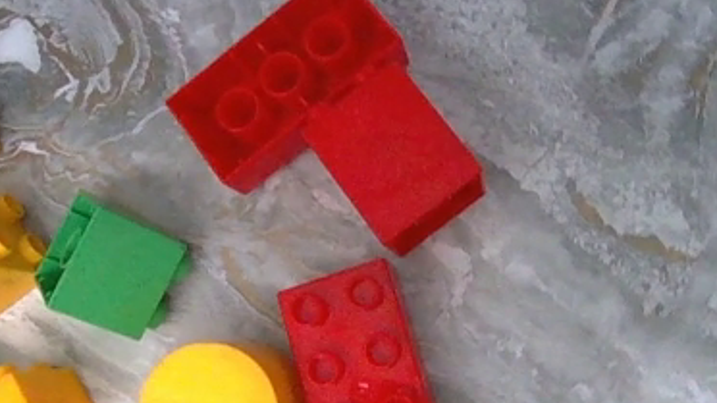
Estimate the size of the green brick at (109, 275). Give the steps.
Physical span ≈ 3.1 cm
Edge pixels: (88, 320), (136, 221)
Span in the image = √((136 - 88)² + (320 - 221)²) = 110 px
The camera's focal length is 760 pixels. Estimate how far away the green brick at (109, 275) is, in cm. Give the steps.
Distance from the camera = focal length · physical span / span in the image = 760 · 3.1 / 110 = 21.4 cm
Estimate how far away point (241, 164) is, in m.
0.21
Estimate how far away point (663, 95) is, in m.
0.21
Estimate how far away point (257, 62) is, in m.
0.22
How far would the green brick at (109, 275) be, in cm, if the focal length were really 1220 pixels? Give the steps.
Distance from the camera = focal length · physical span / span in the image = 1220 · 3.1 / 110 = 34.4 cm
